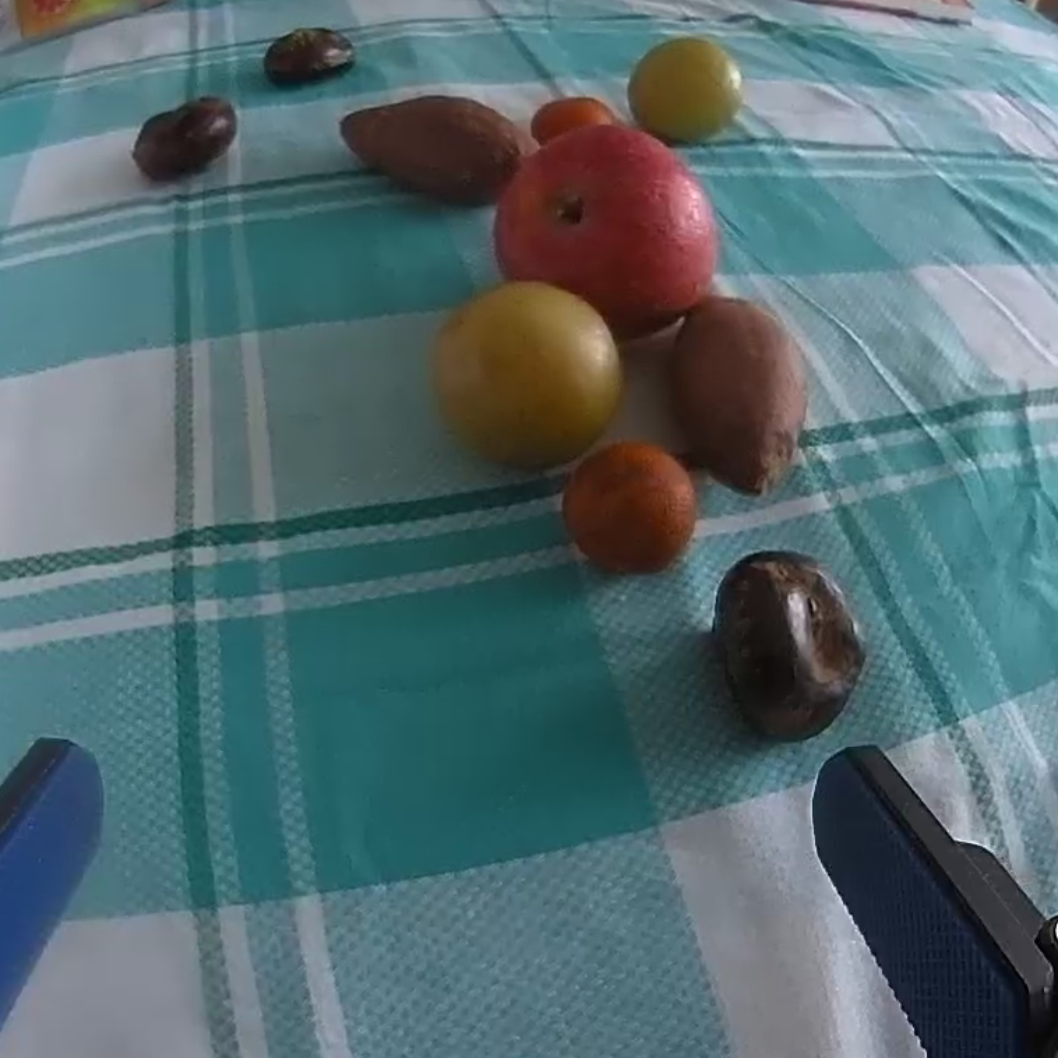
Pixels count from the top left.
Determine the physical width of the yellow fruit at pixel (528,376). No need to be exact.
I'd put it at 5 cm.
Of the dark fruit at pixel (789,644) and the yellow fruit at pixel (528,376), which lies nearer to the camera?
I'd say the dark fruit.
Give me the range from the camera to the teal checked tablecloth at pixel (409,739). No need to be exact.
Depth: 19 cm.
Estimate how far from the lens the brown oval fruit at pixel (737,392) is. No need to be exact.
Its depth is about 21 cm.
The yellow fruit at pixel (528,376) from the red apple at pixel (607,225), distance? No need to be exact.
I get 6 cm.
